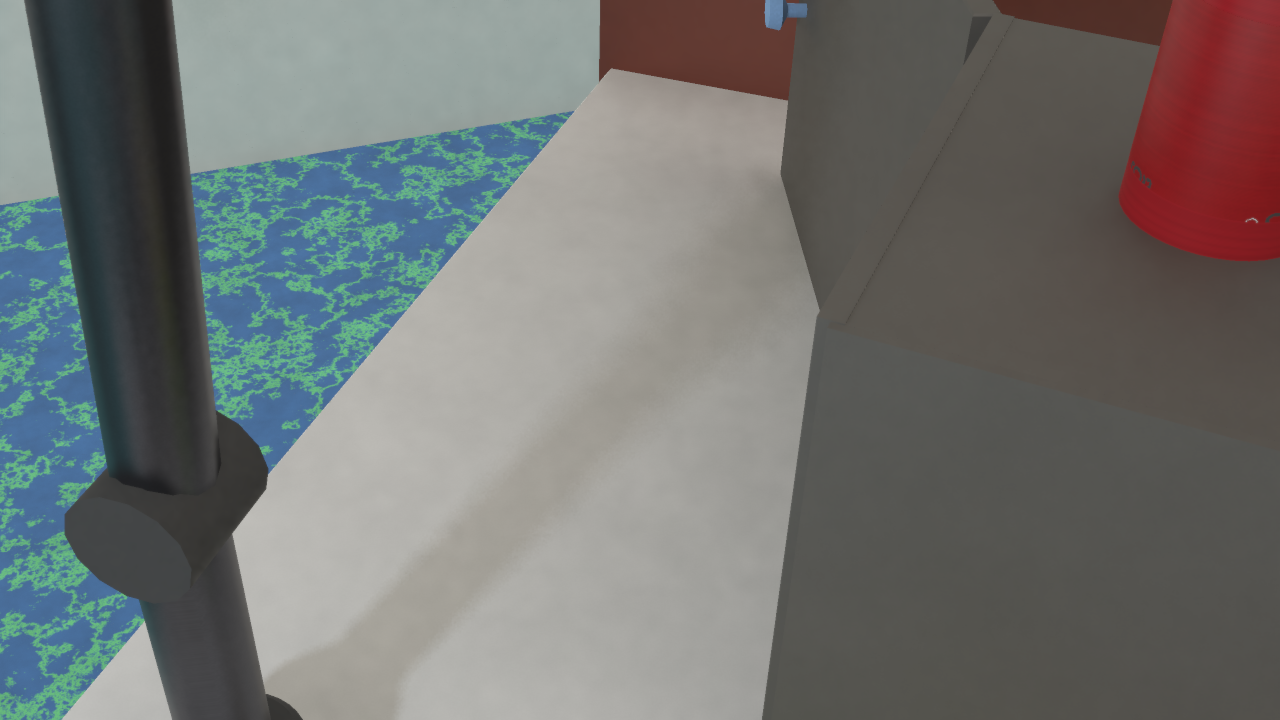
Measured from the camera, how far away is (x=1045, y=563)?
16.93 inches

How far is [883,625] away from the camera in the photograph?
1.557ft

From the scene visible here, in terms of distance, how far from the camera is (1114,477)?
0.40 m

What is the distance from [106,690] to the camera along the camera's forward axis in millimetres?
677

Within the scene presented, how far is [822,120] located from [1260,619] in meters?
0.58

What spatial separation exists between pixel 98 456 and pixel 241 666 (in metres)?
1.55

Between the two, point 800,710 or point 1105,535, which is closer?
point 1105,535

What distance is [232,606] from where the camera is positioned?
544 millimetres

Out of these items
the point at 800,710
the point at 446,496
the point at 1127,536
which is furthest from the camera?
the point at 446,496

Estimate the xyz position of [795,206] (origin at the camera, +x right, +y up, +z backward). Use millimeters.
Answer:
(118, 116, -1036)

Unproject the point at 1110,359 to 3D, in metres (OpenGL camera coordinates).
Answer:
(0.139, 0.000, -0.406)

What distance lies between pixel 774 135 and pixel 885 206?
27.59 inches

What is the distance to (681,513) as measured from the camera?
790 mm

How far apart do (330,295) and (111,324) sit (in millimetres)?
1914

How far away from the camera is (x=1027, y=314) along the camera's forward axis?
423 millimetres

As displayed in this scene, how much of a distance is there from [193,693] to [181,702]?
0.01 meters

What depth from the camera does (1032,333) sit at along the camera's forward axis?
41.5 centimetres

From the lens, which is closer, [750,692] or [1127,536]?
[1127,536]

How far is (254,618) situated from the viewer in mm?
717

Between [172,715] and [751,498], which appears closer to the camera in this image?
[172,715]

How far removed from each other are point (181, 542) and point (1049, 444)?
0.30 metres

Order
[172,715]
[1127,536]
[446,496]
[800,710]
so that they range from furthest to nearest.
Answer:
1. [446,496]
2. [172,715]
3. [800,710]
4. [1127,536]

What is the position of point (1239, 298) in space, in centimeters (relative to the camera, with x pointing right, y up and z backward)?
(19.0, 1.9, -43.4)
